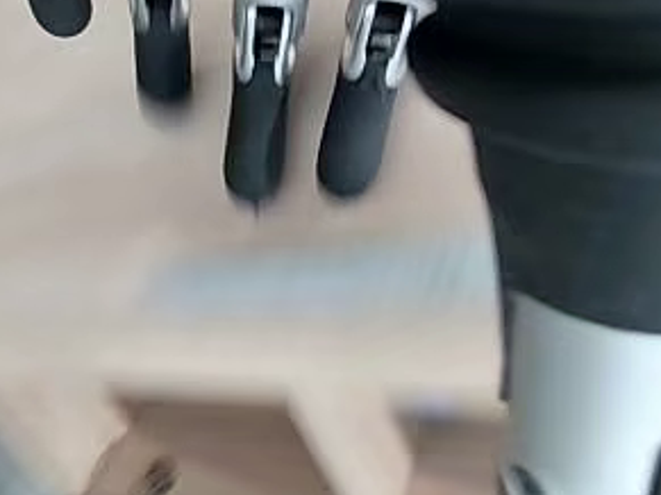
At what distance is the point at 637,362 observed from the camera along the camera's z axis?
7.4cm

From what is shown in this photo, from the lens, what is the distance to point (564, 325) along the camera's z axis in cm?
7.7

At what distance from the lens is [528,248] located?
2.91 inches

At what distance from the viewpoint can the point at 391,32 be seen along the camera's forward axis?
14.3 centimetres

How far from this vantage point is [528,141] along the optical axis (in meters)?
0.064

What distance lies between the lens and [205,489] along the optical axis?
0.719 metres

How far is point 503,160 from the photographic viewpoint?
2.74 inches

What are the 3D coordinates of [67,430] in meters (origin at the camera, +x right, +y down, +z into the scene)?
(-0.300, 0.210, 0.783)

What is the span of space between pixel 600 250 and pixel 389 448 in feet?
1.952

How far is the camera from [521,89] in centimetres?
6.1

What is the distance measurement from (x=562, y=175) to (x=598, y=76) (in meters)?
0.010

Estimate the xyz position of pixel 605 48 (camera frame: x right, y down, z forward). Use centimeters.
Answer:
(2.0, -1.5, 5.7)

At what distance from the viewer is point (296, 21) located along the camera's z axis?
0.155 metres

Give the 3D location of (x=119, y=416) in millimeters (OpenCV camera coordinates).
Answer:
(-255, 206, 839)
